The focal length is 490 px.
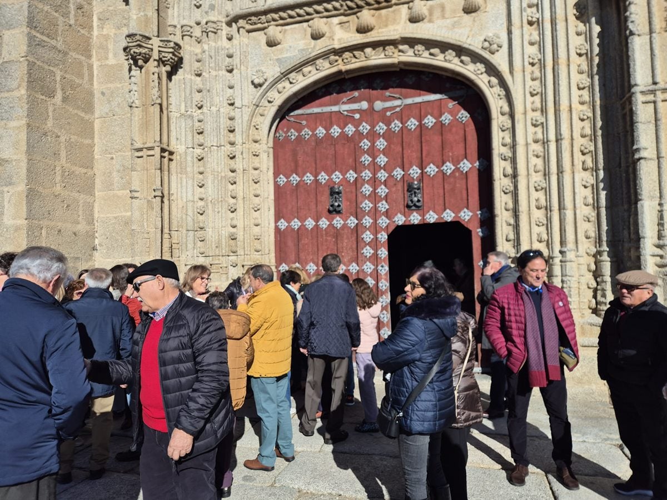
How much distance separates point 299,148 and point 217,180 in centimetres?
135

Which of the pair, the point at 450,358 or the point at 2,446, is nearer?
the point at 2,446

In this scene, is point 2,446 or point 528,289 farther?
point 528,289

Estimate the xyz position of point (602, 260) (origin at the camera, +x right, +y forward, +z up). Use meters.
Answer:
(3.11, 5.61, -0.12)

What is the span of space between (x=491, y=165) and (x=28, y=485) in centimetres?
590

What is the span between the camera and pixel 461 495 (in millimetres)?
2816

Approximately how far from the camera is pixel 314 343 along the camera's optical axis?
14.4 feet

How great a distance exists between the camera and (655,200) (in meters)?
5.14

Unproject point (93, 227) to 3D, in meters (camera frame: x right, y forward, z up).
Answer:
(-3.63, 7.35, 0.34)

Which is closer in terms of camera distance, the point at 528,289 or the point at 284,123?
the point at 528,289

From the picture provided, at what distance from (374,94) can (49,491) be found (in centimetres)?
636

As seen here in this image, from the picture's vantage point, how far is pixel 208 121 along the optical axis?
23.8 feet

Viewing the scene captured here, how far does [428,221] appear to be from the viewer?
271 inches

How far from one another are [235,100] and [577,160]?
474cm

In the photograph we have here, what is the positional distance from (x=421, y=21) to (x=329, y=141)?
2.06 metres

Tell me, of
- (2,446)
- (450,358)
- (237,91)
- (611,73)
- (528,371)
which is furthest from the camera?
(237,91)

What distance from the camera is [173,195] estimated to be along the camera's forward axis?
7.24 metres

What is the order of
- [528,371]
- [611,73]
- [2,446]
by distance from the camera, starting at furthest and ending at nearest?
[611,73] → [528,371] → [2,446]

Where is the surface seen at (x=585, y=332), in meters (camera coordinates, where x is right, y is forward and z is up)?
(2.95, 5.71, -0.97)

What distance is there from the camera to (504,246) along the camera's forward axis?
6145 mm

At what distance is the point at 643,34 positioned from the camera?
17.3ft

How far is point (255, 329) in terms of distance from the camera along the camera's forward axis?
3729 millimetres

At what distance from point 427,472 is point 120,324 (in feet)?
8.48
